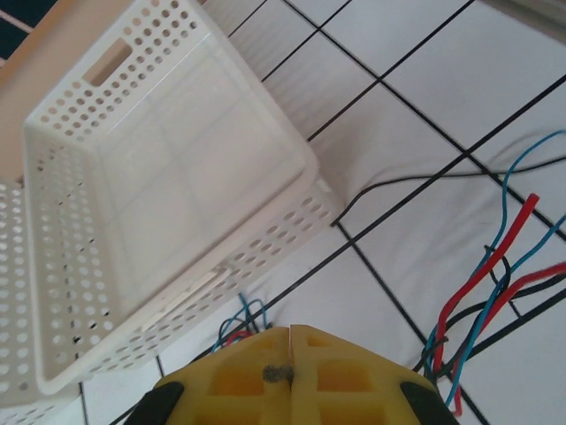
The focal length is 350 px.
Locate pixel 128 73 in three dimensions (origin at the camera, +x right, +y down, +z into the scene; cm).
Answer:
(-18.8, -17.3, 42.2)

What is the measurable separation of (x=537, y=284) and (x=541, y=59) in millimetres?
154

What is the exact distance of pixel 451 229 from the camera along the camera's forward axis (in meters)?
0.228

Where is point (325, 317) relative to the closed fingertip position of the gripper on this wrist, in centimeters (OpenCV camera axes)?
(2.8, 3.8, 15.6)

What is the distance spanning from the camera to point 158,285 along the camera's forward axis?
1.091 feet

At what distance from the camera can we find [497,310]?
0.655 feet

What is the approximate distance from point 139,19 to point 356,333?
39.6 cm

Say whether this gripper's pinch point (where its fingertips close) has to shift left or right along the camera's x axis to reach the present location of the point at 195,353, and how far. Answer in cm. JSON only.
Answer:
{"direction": "left", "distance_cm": 7.5}

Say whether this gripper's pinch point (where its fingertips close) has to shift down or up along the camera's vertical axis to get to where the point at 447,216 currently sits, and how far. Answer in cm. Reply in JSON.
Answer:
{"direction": "up", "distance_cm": 3.4}

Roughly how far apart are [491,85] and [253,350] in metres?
0.261

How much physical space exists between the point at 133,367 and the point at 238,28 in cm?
37.5

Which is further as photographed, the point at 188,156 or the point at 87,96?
the point at 87,96

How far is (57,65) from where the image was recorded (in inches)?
17.80

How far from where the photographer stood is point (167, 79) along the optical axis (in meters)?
0.435

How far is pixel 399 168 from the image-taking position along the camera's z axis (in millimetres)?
259

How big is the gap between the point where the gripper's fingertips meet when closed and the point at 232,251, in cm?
12.0

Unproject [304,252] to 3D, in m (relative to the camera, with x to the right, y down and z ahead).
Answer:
(0.017, 0.029, 0.274)

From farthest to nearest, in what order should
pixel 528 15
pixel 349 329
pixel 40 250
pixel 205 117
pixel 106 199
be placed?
pixel 106 199 → pixel 205 117 → pixel 40 250 → pixel 528 15 → pixel 349 329

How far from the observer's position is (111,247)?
0.381 meters

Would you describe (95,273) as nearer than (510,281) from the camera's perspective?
No

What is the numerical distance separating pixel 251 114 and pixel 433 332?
251 mm

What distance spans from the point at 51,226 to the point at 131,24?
237mm

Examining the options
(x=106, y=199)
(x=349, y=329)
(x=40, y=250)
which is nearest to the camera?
(x=349, y=329)

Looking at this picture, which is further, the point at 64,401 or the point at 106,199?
the point at 106,199

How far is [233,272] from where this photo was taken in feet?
0.814

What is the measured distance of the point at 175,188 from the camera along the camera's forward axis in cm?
36.6

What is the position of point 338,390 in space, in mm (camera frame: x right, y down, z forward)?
(11, 36, 71)
